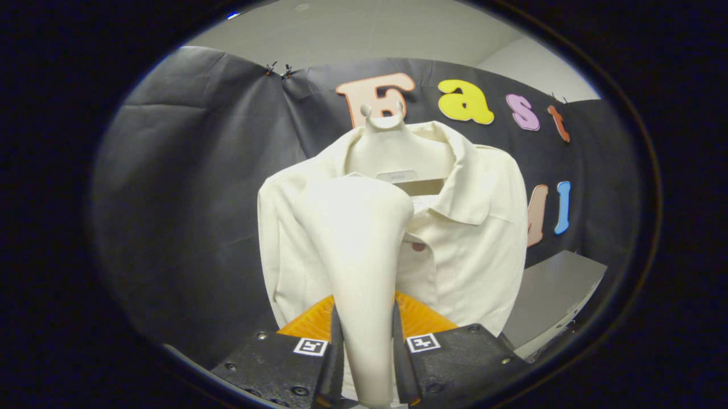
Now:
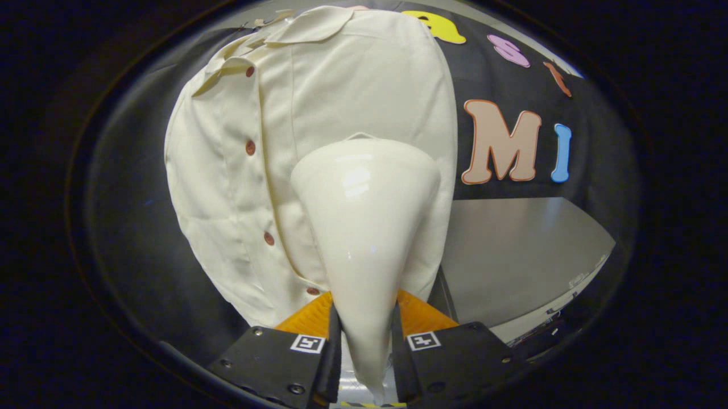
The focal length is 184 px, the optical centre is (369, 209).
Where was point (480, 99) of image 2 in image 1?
hidden
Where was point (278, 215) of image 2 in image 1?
hidden
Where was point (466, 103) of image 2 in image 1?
hidden
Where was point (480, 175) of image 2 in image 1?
hidden
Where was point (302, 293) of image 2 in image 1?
hidden
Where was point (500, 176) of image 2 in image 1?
hidden
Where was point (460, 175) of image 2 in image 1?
hidden
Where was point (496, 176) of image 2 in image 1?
hidden
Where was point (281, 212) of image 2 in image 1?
hidden
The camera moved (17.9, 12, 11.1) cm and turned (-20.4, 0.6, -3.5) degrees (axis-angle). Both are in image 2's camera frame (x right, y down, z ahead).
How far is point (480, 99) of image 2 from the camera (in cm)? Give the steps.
Match in image 1: hidden, so can't triangulate
Depth ~ 36.6 cm
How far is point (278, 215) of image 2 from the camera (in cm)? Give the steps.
Match in image 1: hidden, so can't triangulate
Depth ~ 14.8 cm
